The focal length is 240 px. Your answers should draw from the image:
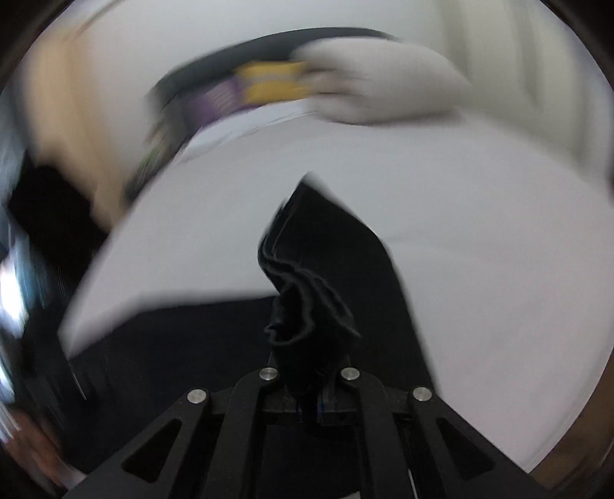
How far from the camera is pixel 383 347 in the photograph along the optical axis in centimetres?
19.9

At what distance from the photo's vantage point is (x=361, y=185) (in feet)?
1.591

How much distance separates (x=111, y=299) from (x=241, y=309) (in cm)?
41.7

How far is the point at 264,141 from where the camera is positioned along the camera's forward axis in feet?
3.297

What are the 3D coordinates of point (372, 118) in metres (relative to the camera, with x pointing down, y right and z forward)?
(-0.606, 0.270, 0.822)

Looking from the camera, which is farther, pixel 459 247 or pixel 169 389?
pixel 459 247

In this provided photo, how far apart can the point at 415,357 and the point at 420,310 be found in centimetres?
7.8

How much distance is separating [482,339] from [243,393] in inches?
10.23

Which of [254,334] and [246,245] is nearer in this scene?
[254,334]

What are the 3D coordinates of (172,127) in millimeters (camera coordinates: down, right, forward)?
(-1127, -1101, 1466)

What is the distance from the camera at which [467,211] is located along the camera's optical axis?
1.152 feet

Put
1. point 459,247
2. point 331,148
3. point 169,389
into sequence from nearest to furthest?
point 169,389, point 459,247, point 331,148

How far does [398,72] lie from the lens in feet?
2.182

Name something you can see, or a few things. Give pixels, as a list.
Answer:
- pants (307, 276)

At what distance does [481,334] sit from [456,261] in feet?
0.372

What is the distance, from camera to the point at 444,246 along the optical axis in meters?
0.309

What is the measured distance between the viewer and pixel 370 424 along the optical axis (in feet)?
0.180

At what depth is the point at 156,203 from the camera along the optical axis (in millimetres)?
783
